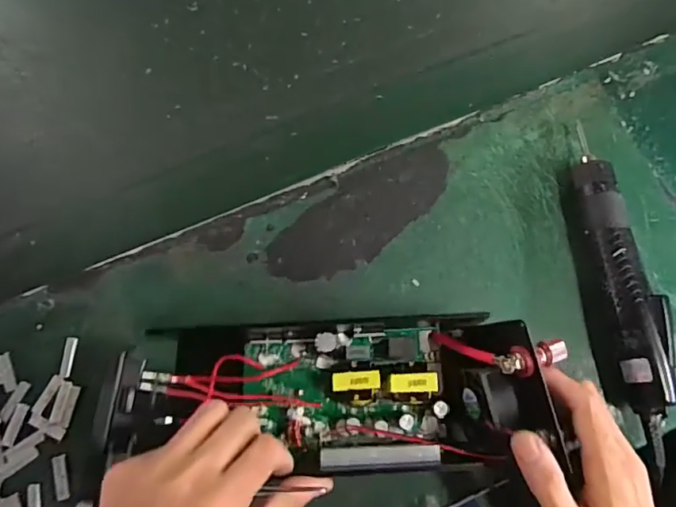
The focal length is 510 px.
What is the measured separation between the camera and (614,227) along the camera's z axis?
0.386 meters

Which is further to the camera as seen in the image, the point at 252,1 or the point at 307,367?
the point at 252,1

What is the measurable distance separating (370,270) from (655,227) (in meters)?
0.249

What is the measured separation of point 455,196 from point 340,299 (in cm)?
13.4

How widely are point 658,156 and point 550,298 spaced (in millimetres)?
171

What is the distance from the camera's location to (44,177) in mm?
521

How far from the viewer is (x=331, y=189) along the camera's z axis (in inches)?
17.54

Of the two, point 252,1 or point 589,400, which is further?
point 252,1

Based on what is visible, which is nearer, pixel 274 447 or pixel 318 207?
pixel 274 447

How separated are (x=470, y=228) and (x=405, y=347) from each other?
121 millimetres

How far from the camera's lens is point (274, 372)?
15.63 inches

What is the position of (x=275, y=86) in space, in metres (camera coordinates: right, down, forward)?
(-0.060, -0.162, 0.488)

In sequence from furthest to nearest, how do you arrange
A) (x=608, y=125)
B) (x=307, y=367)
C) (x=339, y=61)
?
(x=339, y=61)
(x=608, y=125)
(x=307, y=367)

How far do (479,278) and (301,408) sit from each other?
0.575ft

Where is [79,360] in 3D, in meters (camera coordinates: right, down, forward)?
(-0.200, 0.083, 0.418)

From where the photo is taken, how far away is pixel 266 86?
48.9cm

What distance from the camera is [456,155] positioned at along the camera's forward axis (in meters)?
0.443

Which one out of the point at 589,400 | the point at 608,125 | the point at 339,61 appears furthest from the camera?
the point at 339,61

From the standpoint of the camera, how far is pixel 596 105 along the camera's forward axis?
17.49 inches

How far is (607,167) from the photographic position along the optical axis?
402mm

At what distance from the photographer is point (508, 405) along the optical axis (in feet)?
1.062

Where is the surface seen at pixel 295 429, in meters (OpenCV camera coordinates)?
(-0.029, 0.125, 0.372)

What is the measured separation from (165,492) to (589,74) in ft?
1.559
